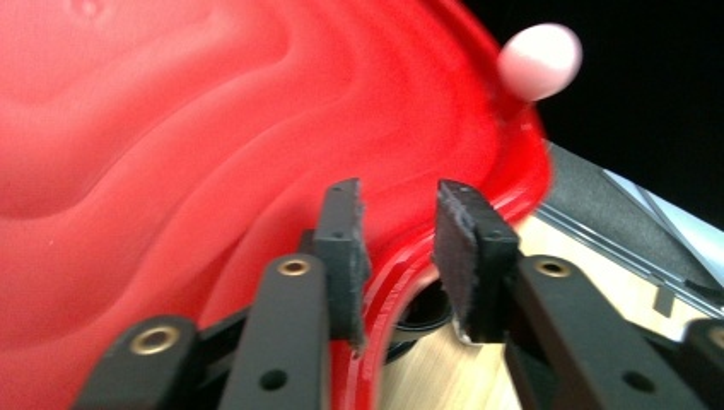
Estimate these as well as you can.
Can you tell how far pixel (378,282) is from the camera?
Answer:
Pixel (378,282) sits about 125mm away.
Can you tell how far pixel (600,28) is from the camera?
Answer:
Pixel (600,28) sits about 1024mm away.
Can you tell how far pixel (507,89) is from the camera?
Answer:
Pixel (507,89) sits about 193mm away.
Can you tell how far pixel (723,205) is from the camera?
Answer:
Pixel (723,205) sits about 1201mm away.
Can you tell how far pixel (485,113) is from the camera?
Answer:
Pixel (485,113) sits about 201mm away.
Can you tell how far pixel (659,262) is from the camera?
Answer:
Pixel (659,262) sits about 1273mm away.
